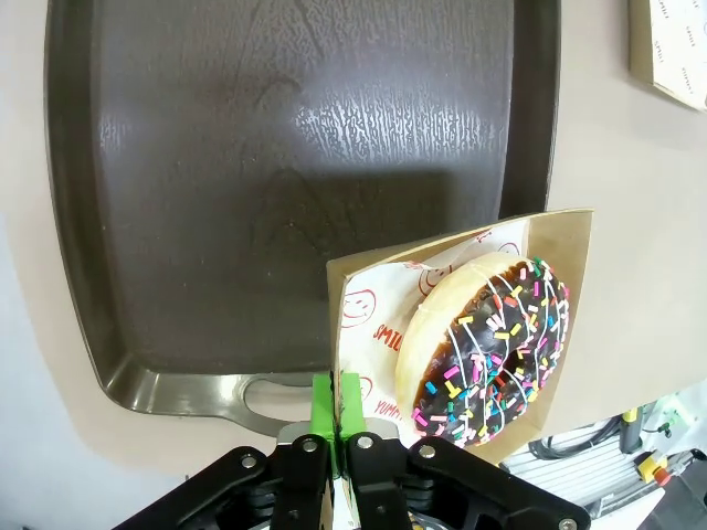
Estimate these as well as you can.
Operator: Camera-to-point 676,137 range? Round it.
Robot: The camera is 25cm from point 676,137.
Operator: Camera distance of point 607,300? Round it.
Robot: Maybe 30cm.
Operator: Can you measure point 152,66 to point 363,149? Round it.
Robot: I get 13cm.
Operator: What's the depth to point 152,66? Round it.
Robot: Roughly 18cm from the viewpoint.
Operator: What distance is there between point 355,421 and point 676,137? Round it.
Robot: Just about 36cm.
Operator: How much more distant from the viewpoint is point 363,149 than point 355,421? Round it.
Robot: 11cm.
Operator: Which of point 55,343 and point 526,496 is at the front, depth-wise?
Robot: It looks like point 526,496 is nearer.
